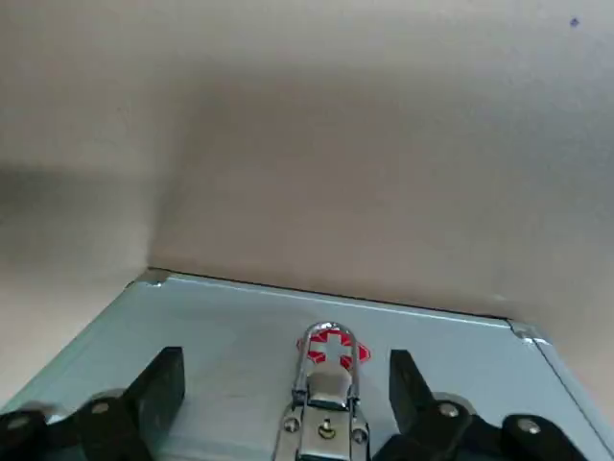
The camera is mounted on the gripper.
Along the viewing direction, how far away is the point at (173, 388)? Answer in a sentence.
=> It's roughly 0.132m from the lens.
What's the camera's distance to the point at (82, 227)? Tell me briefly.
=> Close to 0.232m.
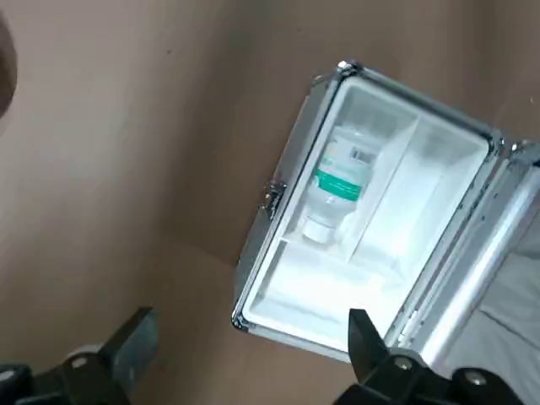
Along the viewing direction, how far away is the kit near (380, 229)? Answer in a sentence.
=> It's roughly 0.326m from the lens.
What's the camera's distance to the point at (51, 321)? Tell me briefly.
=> Close to 0.416m.
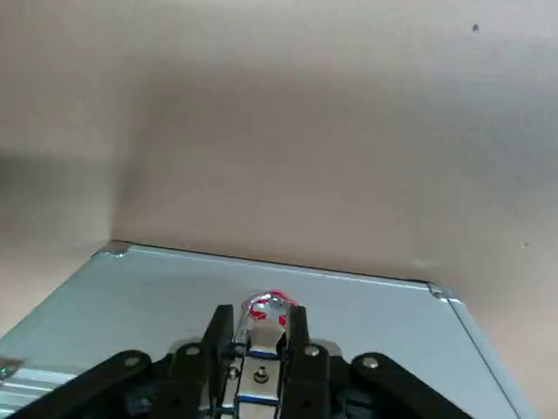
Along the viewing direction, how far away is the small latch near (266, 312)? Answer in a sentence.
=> It's roughly 0.180m from the lens.
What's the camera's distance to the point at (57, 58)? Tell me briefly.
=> Close to 0.194m.
